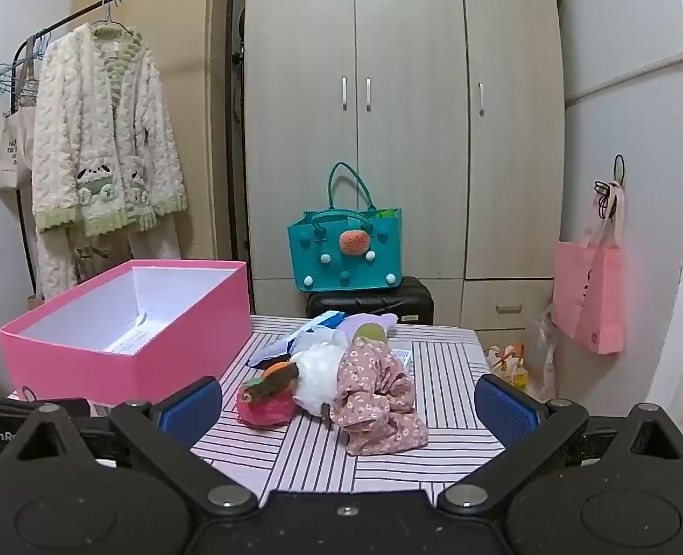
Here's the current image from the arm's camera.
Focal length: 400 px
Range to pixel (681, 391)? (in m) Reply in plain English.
In this image, the depth of pixel (681, 391) is roughly 0.638 meters.
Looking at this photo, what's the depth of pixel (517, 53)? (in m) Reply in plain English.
The range from the camera to pixel (517, 53) is 1.040 meters.
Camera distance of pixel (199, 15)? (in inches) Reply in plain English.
Pixel (199, 15) appears at a camera distance of 44.1 inches.
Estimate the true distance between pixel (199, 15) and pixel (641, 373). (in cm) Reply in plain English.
A straight line from pixel (199, 15) to pixel (641, 373) would be 168.0 centimeters long.
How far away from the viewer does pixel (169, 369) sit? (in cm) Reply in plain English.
The z-distance from the camera to pixel (169, 369) is 32.7 centimeters.
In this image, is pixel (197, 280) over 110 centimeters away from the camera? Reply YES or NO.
NO
